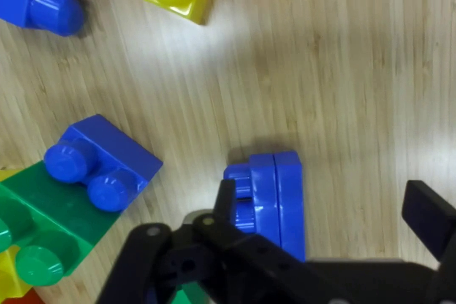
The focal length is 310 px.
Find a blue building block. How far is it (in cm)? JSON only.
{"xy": [96, 157], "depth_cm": 20.5}
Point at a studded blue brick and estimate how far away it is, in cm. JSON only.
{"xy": [252, 174], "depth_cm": 22.1}
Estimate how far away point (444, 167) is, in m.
0.258
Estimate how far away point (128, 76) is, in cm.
22.9
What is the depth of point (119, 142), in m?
0.227
